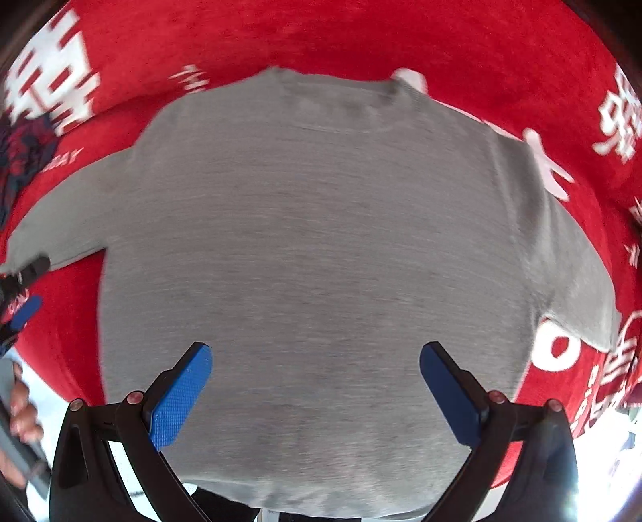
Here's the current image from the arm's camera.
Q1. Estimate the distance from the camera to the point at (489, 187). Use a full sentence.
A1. From where the picture was taken, the point at (489, 187) is about 21.7 centimeters away.

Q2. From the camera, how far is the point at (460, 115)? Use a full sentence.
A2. The distance from the camera to the point at (460, 115) is 23.2 centimeters.

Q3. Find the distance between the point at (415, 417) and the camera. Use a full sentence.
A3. In this image, the depth of the point at (415, 417) is roughly 19.0 centimeters.

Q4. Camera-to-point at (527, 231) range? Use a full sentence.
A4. In camera coordinates, the point at (527, 231) has a depth of 20.8 centimeters.

